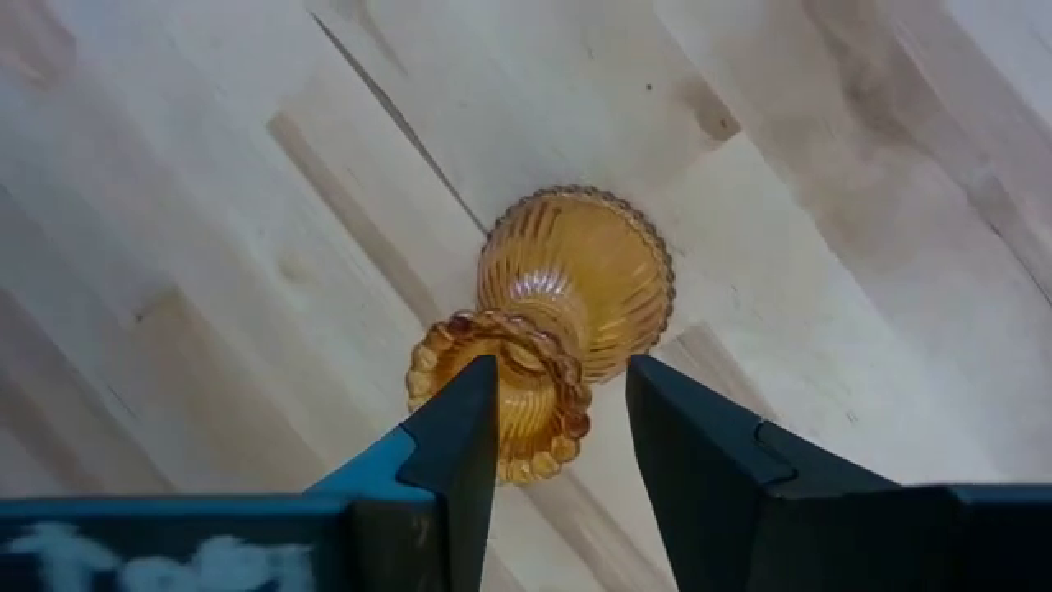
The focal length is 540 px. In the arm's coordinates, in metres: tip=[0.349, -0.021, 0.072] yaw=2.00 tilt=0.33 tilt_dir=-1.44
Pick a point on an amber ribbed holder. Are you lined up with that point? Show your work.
Amber ribbed holder: pixel (576, 262)
Going straight down, the gripper lands at: (576, 386)
Gap right in the image ≈ -0.011 m
Gap up in the image ≈ 0.016 m
Image right, in the arm's axes = (cos(yaw), sin(yaw)) = (cos(2.00), sin(2.00)) = (-0.416, 0.909)
Image up, in the arm's axes = (-sin(yaw), cos(yaw)) = (-0.909, -0.416)
Move = gap right × image right + gap up × image up = -0.011 × (-0.416, 0.909) + 0.016 × (-0.909, -0.416) = (-0.010, -0.017) m
New position = tip + move = (0.349, -0.021) + (-0.010, -0.017) = (0.339, -0.038) m
Distance to move = √((-0.010)² + (-0.017)²) = 0.01972 m
Lined up (within 0.02 m)? 0.01972 < 0.02, so yes
